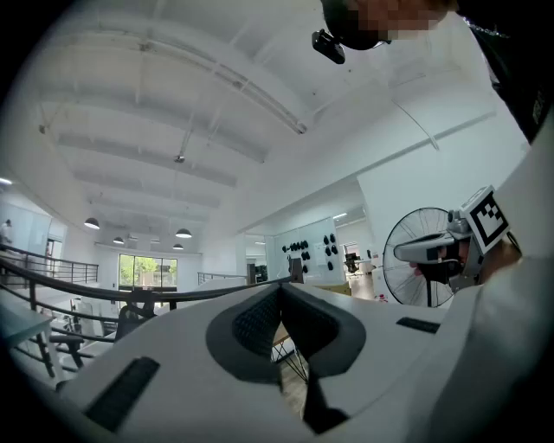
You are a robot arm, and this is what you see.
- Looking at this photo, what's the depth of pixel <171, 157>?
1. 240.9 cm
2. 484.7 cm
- 1. 240.9 cm
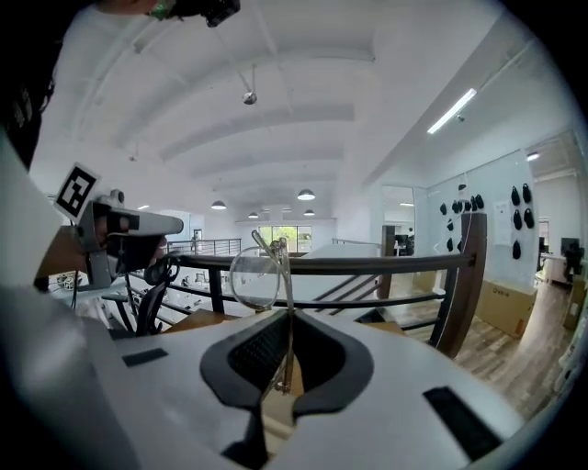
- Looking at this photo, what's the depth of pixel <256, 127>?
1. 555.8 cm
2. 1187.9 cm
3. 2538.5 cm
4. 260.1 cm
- 4. 260.1 cm
